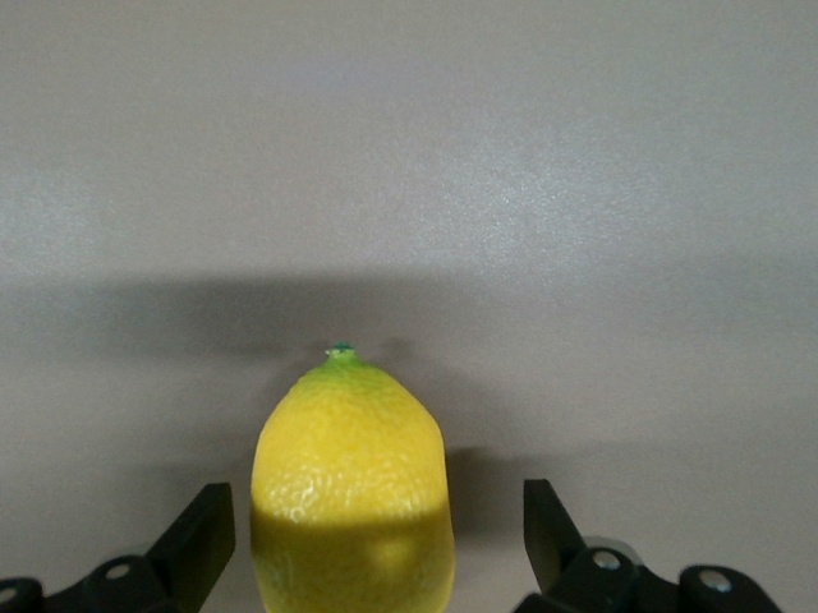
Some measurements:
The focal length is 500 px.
Work out how far left or right the lemon at (352, 493) is from the claw. Answer in cm. 0.5 cm to the left
